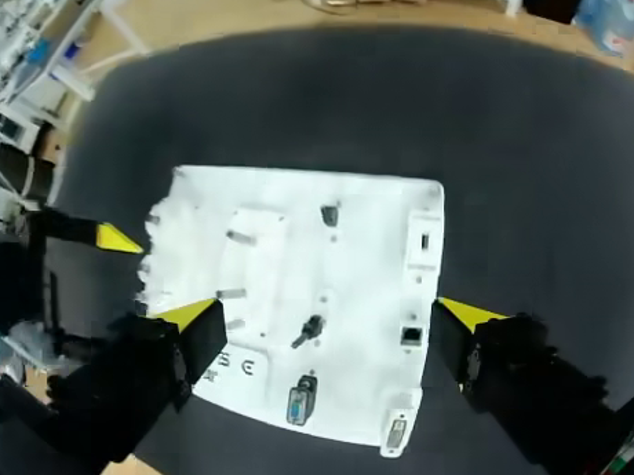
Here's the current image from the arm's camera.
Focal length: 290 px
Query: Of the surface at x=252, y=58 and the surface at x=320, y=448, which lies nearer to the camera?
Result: the surface at x=320, y=448
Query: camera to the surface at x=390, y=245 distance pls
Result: 23.9 cm
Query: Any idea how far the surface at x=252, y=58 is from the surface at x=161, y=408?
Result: 39.2 cm
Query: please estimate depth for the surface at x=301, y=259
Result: 25.8 cm
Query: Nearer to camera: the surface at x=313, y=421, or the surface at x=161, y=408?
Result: the surface at x=161, y=408
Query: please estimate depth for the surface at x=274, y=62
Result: 31.8 cm
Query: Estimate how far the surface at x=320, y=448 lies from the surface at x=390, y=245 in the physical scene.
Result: 20.8 cm
